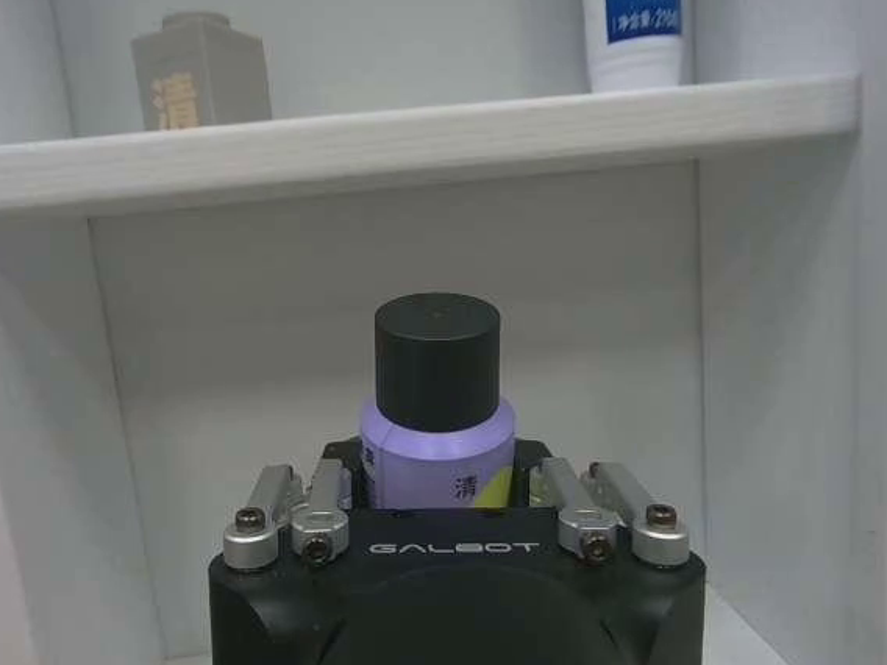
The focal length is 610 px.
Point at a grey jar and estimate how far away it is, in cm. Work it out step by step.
Position in the image: (199, 75)
Edges: (136, 76), (266, 61)
Apparent span = sqrt((266 - 136)^2 + (76 - 61)^2) = 131 px
True span ≈ 4.5 cm
Depth = focal length * true span / apparent span = 610 * 4.5 / 131 = 21.0 cm
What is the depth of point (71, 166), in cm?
16.9
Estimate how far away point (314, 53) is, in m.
0.256
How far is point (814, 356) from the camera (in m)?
0.210
